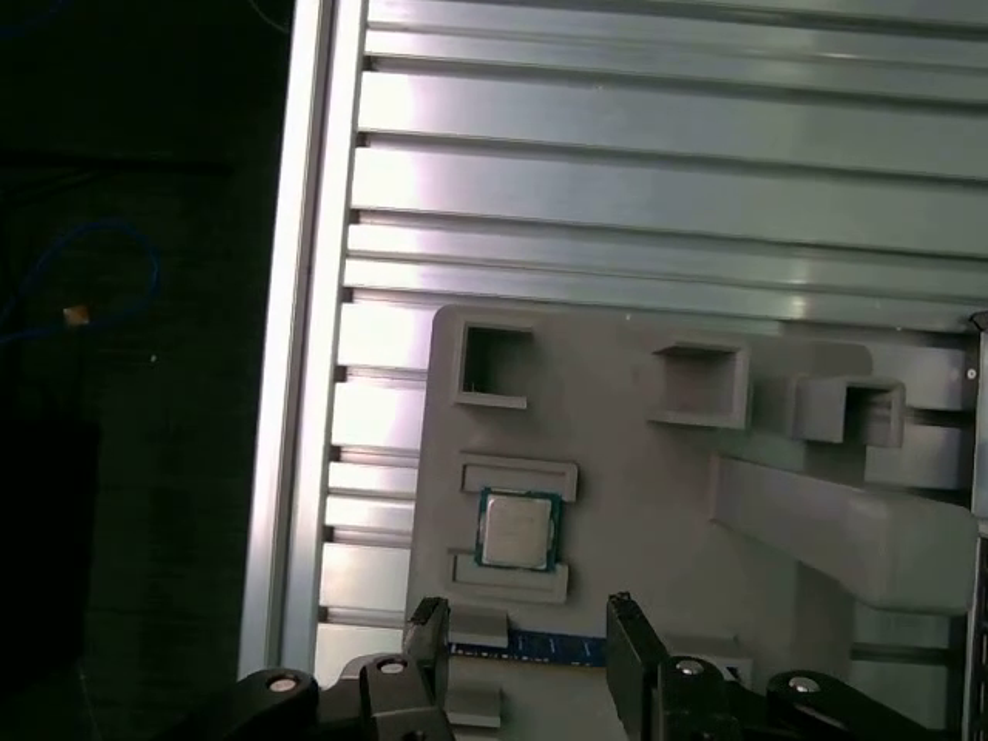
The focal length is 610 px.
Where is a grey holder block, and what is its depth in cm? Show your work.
Position in the image: (516, 474)
Opposite edges: (460, 472), (576, 483)
Apparent size = √((576 − 460)² + (483 − 472)²) = 117 px
Actual size ≈ 5.4 cm
Distance from the camera = focal length × actual size / apparent size = 610 × 5.4 / 117 = 28.2 cm
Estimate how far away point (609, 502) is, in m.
0.297
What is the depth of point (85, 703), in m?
1.142
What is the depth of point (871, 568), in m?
0.160
